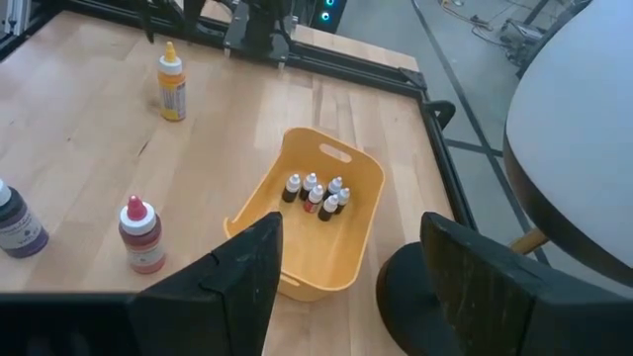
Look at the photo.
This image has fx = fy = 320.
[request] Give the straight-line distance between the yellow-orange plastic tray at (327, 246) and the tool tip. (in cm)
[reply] 32.0 cm
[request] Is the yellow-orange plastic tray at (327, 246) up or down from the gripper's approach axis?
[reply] down
